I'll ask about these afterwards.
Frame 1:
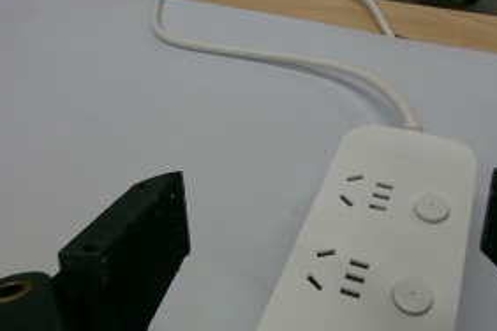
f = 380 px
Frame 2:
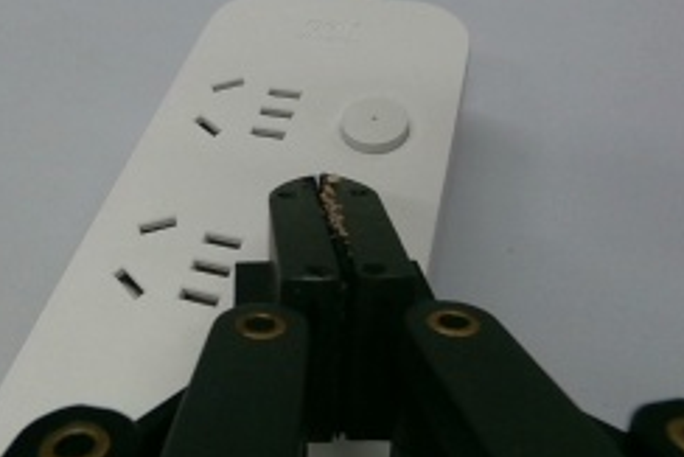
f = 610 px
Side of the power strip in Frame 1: right.
